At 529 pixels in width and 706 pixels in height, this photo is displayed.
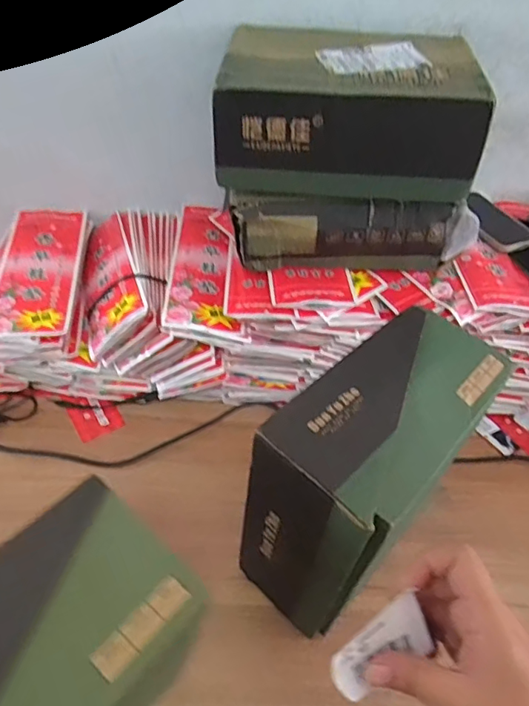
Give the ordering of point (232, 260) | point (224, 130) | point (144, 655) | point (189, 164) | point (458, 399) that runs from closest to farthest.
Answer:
point (144, 655) < point (458, 399) < point (224, 130) < point (232, 260) < point (189, 164)

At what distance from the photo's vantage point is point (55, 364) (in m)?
0.83

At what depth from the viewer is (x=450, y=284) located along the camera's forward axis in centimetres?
77.2

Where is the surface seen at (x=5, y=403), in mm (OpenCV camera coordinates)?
(-403, 79, 833)

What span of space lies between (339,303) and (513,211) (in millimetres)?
391

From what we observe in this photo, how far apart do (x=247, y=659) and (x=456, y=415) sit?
39.6 cm

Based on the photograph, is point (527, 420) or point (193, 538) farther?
point (527, 420)

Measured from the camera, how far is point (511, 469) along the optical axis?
825 millimetres

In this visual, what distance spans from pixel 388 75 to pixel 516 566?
66.6 cm

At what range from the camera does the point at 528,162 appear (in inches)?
35.14

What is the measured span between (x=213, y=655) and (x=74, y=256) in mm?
627

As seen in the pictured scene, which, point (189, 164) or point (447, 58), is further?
point (189, 164)

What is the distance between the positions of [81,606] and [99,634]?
2.2 centimetres

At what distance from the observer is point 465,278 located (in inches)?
30.51

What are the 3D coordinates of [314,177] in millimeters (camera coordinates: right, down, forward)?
(63, -221, 674)

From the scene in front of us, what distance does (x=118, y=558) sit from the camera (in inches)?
15.11

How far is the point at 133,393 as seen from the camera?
865 millimetres

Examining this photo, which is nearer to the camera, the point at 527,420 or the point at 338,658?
the point at 338,658

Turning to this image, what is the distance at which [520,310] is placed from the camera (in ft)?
2.38

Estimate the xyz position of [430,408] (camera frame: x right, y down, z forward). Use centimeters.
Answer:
(15.6, 5.2, 50.2)

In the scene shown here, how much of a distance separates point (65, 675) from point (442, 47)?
0.78 metres

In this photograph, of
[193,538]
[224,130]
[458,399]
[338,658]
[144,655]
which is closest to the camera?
[338,658]

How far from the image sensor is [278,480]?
49.3 centimetres
